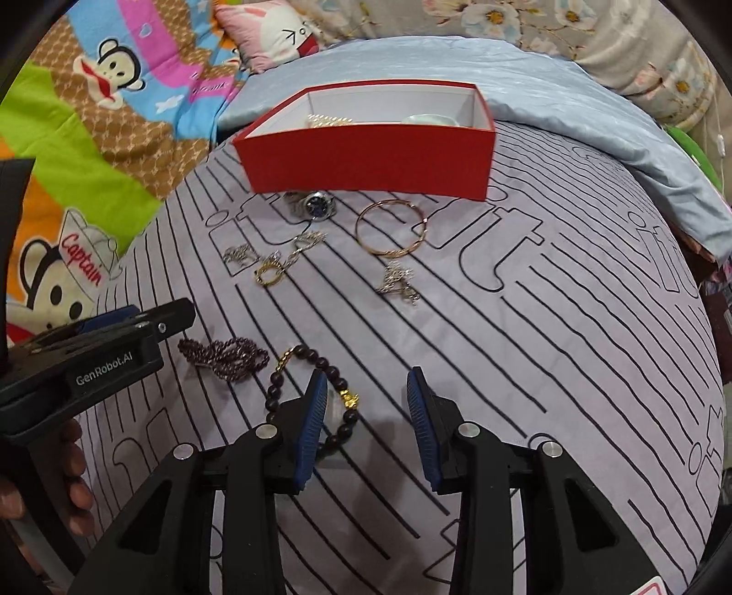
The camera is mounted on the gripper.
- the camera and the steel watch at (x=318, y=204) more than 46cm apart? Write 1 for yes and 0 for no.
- 0
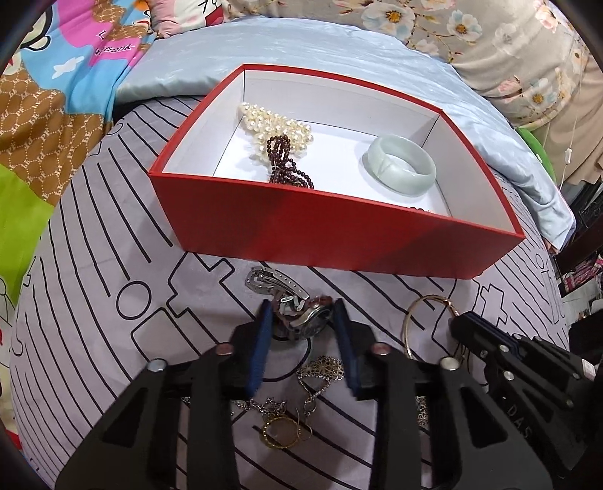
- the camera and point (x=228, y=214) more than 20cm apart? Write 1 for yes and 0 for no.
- 0
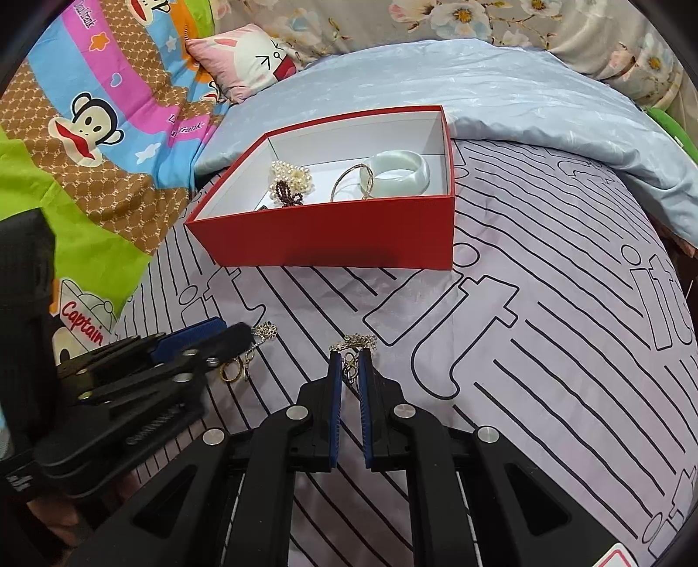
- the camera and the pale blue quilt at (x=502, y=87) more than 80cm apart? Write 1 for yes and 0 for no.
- 0
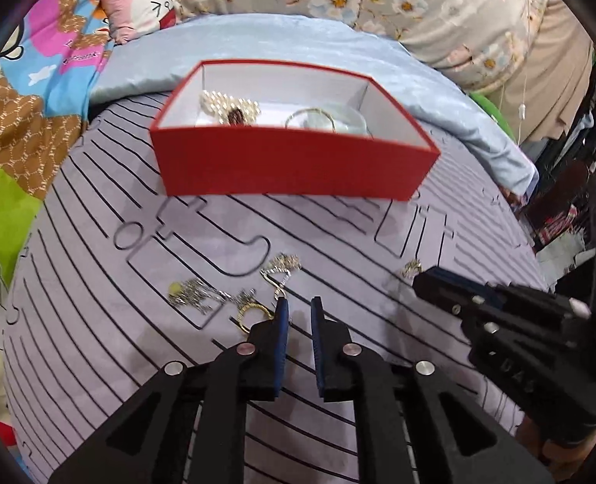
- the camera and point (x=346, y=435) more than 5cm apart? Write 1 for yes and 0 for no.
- 1
